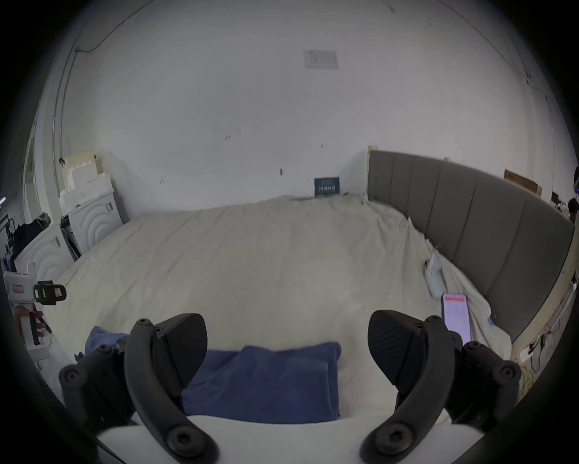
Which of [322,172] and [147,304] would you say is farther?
[322,172]

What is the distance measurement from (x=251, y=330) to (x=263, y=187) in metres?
0.981

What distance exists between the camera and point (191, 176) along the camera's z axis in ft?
3.587

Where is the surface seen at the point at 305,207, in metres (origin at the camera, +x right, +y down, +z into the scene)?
(0.082, -0.138, 0.922)

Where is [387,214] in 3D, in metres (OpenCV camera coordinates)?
(0.434, -0.080, 0.677)

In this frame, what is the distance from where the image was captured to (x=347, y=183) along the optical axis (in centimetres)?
113.6

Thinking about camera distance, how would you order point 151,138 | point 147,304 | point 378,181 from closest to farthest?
point 147,304 → point 378,181 → point 151,138

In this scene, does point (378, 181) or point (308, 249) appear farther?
point (378, 181)

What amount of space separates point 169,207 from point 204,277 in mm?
1102

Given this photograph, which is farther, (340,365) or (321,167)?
(321,167)

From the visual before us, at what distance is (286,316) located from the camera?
348 millimetres

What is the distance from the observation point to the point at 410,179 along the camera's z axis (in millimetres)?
564

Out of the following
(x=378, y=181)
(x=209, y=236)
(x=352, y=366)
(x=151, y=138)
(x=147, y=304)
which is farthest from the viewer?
(x=151, y=138)

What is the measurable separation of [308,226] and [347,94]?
948 millimetres

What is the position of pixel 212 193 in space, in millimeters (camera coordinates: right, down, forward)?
(-566, -284, 1158)

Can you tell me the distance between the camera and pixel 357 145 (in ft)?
3.316

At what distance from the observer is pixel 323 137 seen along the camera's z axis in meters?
0.997

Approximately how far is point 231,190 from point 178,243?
611mm

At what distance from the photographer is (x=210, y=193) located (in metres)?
1.156

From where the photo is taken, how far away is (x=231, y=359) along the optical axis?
25.4 cm

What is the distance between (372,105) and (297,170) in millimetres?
714

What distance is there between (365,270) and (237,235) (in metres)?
0.499

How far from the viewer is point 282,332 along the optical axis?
0.315 meters
